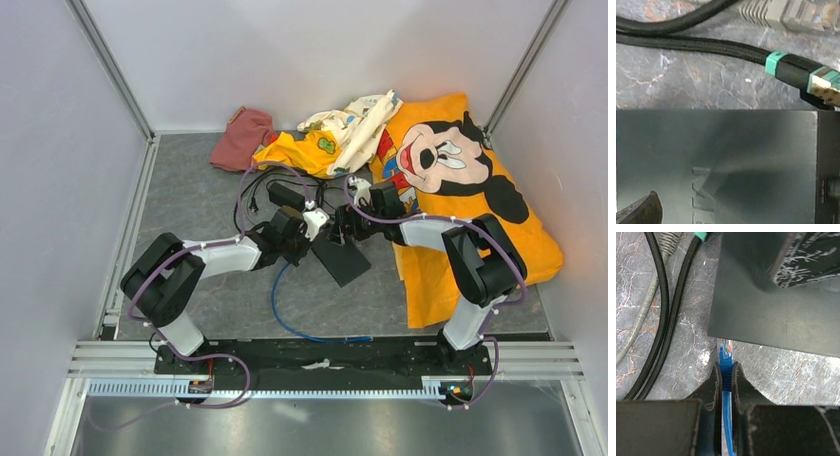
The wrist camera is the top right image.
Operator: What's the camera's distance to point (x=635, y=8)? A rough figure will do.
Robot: ~22 cm
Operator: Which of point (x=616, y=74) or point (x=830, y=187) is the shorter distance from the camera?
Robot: point (x=830, y=187)
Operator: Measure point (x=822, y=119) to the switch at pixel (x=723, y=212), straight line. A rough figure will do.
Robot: ~5 cm
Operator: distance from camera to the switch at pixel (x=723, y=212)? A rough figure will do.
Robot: ~15 cm
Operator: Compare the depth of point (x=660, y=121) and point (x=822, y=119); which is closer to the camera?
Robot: point (x=822, y=119)
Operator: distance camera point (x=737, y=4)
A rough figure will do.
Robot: ~18 cm
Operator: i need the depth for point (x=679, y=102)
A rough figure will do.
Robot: ~20 cm
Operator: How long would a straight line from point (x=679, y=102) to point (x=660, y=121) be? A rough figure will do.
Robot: ~3 cm
